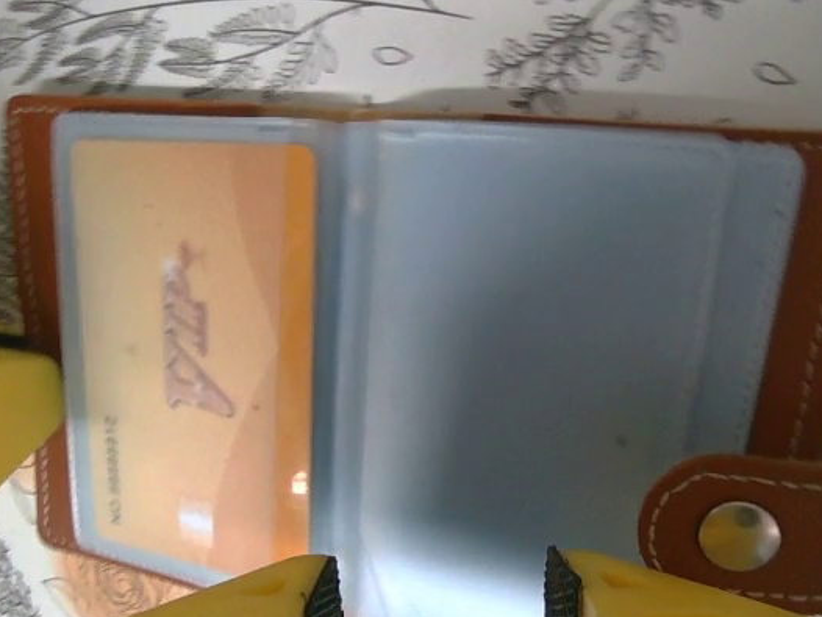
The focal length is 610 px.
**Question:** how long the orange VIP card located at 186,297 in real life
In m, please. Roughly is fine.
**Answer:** 0.09 m or so.

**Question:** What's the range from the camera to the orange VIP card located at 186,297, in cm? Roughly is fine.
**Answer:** Its depth is about 12 cm.

